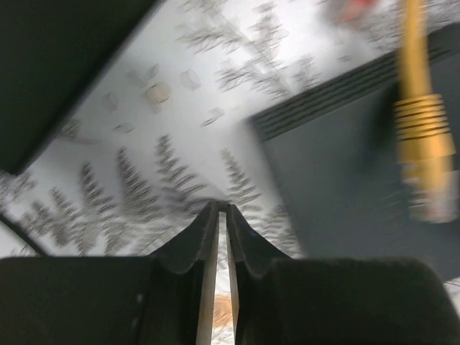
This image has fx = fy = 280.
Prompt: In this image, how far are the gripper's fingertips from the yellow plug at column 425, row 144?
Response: 9.4 centimetres

